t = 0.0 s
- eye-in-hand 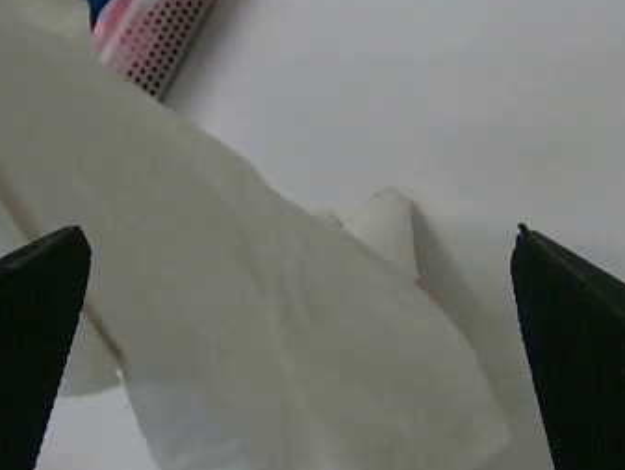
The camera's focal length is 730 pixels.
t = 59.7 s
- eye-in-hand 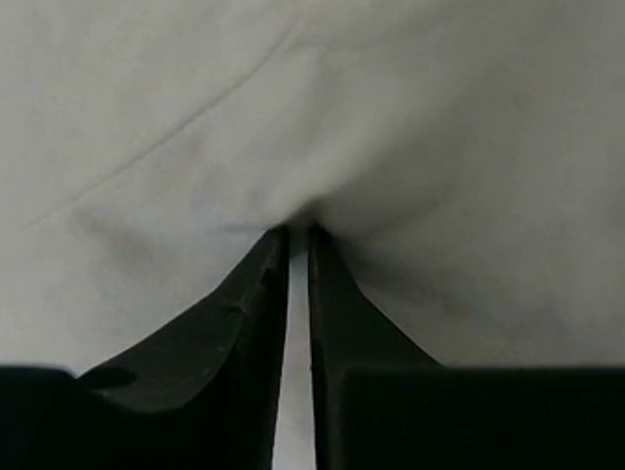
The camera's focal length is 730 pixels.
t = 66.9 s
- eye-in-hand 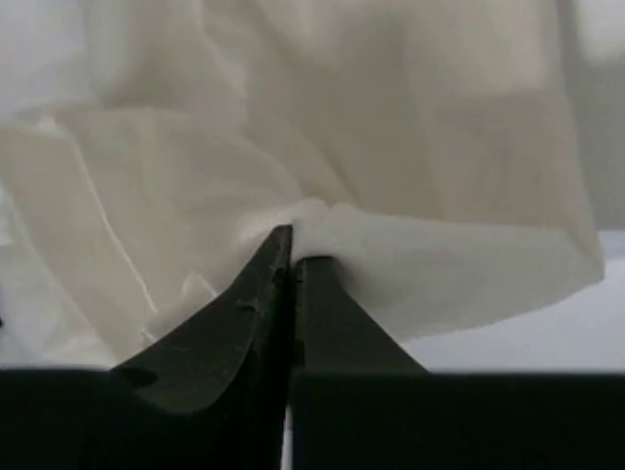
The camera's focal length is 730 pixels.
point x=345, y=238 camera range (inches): 6
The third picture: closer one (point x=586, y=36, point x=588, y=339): point x=586, y=36
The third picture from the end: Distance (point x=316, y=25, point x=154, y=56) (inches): 7
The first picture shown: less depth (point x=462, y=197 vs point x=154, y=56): point x=462, y=197
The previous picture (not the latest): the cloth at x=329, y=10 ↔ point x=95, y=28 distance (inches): 2
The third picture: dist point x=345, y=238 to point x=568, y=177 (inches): 4
